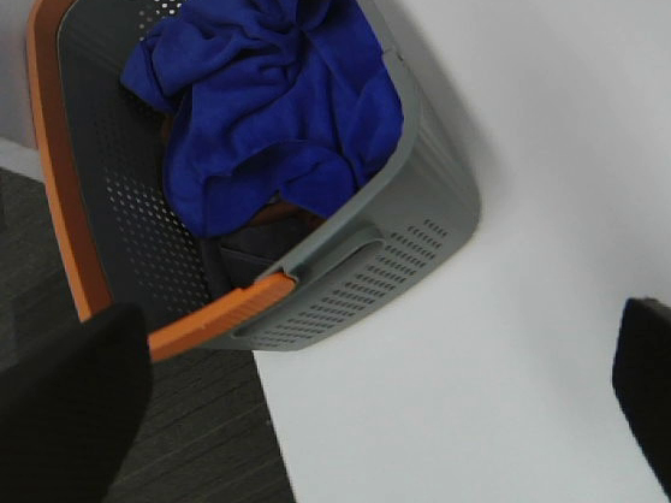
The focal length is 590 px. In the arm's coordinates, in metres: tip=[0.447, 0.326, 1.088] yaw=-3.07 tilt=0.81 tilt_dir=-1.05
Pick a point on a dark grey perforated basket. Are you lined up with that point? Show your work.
Dark grey perforated basket: at (415, 213)
Going straight down, the gripper lands at: (578, 388)
Offset right in the picture ≈ -0.078 m
Offset up in the picture ≈ 0.104 m
Picture right, in the arm's axes = (cos(yaw), sin(yaw)) = (cos(-3.07), sin(-3.07)) = (-0.997, -0.072)
Picture up, in the arm's axes = (-sin(yaw), cos(yaw)) = (0.072, -0.997)
Move = offset right × picture right + offset up × picture up = -0.078 × (-0.997, -0.072) + 0.104 × (0.072, -0.997) = (0.085, -0.098) m
Goal = tip + move = (0.447, 0.326) + (0.085, -0.098) = (0.532, 0.228) m
Distance to move = √(0.085² + (-0.098)²) = 0.130 m
Lined up (within 0.02 m)? 0.130 ≥ 0.02, so no
